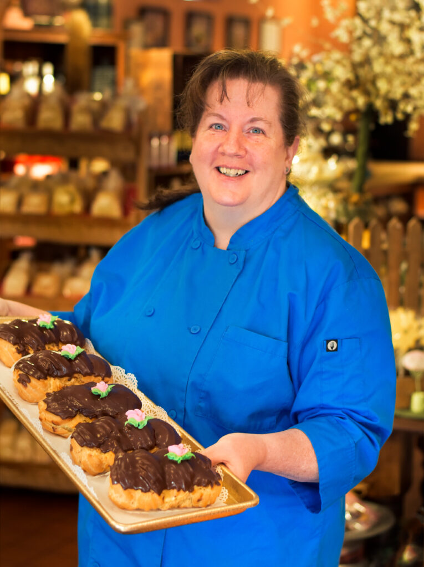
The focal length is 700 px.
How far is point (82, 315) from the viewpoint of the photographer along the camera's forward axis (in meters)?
2.01

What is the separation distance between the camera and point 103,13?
23.4ft

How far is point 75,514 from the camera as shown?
357 centimetres

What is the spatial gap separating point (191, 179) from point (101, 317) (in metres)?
0.49

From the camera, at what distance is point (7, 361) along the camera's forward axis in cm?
186

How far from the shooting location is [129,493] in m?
1.23

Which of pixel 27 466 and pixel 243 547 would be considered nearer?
pixel 243 547

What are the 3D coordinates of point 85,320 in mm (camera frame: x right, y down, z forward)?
(-363, 108, 2012)

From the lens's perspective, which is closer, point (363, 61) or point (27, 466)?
point (27, 466)

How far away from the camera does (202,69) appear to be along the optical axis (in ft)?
5.41

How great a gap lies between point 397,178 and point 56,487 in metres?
4.97

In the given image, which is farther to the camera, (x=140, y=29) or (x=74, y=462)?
(x=140, y=29)

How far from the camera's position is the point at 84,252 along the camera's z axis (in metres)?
4.52

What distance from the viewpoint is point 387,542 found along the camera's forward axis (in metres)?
2.83

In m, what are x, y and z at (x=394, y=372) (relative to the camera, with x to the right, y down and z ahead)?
(0.38, 0.19, 1.45)

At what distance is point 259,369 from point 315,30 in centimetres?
934

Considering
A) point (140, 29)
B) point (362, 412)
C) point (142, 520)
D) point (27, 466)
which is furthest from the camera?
point (140, 29)

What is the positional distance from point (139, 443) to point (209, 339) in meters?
0.27

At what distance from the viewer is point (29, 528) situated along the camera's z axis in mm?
3443

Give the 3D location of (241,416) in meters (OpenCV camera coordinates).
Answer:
(0.06, 0.29, 1.50)

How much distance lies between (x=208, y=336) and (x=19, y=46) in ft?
19.4

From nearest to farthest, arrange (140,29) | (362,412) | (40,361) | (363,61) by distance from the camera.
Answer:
(362,412) → (40,361) → (363,61) → (140,29)

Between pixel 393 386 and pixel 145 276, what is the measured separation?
27.2 inches
